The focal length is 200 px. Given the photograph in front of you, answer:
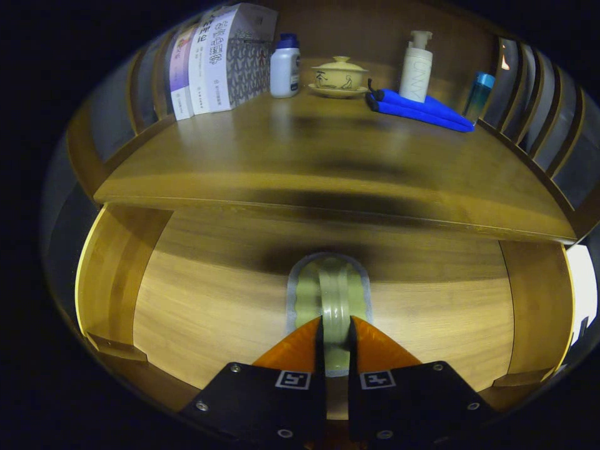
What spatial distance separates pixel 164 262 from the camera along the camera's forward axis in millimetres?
214

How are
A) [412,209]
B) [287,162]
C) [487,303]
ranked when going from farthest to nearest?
1. [487,303]
2. [287,162]
3. [412,209]

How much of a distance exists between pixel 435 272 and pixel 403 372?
0.563 feet

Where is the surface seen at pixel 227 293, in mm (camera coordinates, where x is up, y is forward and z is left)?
(-77, 188, 76)

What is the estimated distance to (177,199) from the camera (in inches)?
4.45

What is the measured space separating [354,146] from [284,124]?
0.076m

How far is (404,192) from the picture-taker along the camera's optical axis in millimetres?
105

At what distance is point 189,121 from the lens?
214mm

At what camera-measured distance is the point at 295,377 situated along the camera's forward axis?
0.060 meters

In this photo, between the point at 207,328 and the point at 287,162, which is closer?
the point at 287,162

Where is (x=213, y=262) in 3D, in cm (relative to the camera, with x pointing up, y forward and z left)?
(-4.5, 21.1, 9.8)

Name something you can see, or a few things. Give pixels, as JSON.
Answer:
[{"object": "drawer handle", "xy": [330, 287]}]

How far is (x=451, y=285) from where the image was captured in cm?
17.2

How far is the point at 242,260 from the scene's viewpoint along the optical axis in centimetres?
21.0

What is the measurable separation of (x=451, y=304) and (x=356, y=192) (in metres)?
0.183

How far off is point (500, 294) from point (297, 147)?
305 mm

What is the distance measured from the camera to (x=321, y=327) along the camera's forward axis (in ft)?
0.398

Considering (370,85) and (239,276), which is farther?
(370,85)
